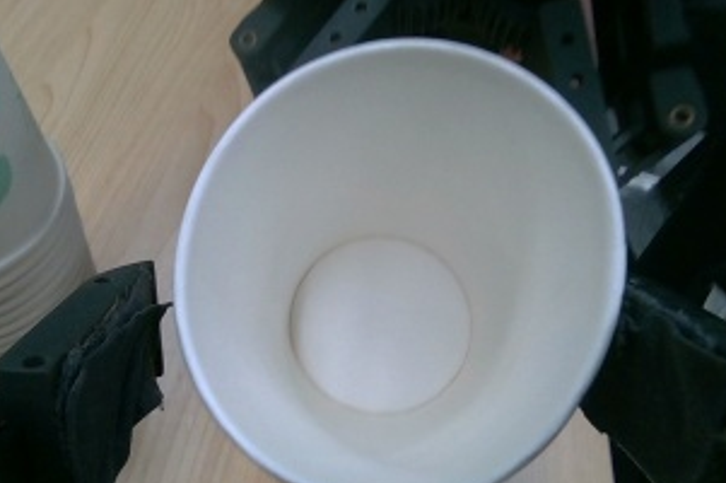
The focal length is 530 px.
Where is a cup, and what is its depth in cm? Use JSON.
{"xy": [399, 278], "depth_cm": 11.9}
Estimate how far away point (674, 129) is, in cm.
12.0
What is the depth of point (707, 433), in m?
0.070
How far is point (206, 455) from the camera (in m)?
0.223
